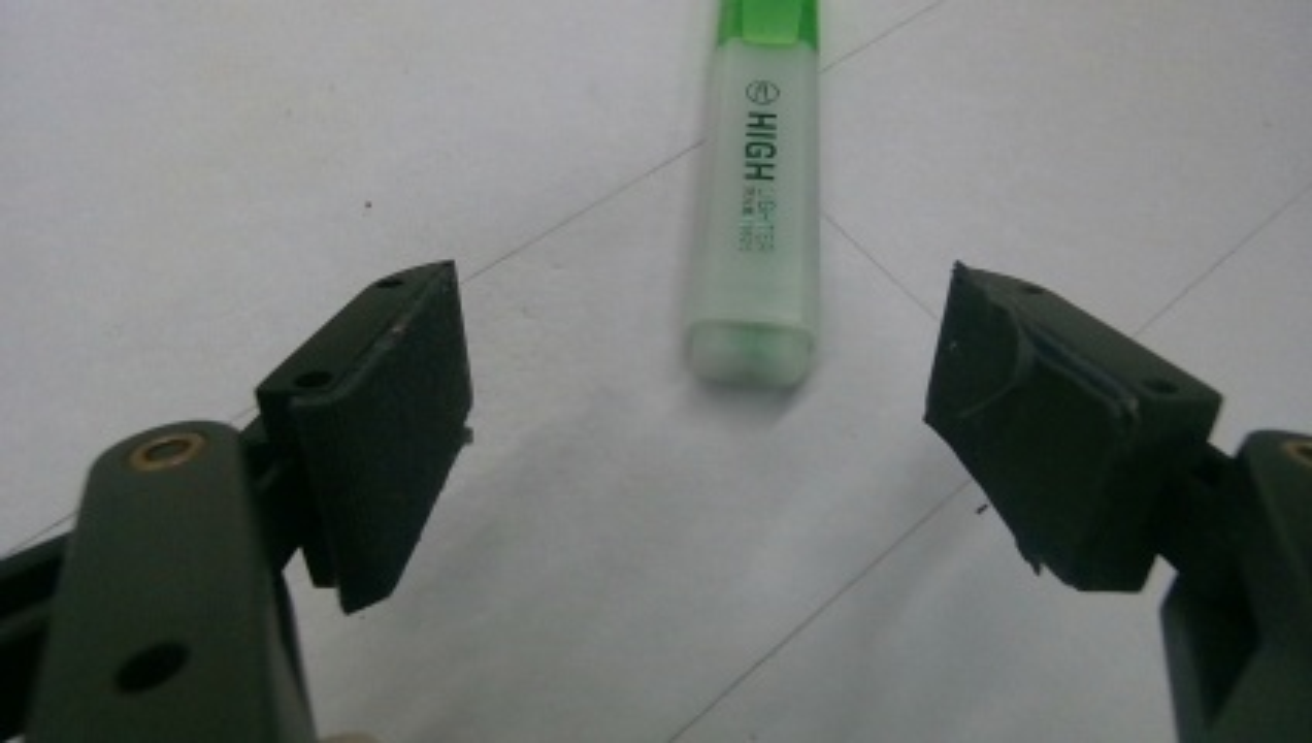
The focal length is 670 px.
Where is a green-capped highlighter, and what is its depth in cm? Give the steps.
Position in the image: (753, 295)
Endpoints: (703, 193), (815, 193)
Apparent span = 815 - 703 = 112 px
True span: about 2.2 cm
Distance = focal length * true span / apparent span = 670 * 2.2 / 112 = 13.2 cm
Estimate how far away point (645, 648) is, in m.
0.110
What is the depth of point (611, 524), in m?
0.118
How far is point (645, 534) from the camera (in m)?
0.118
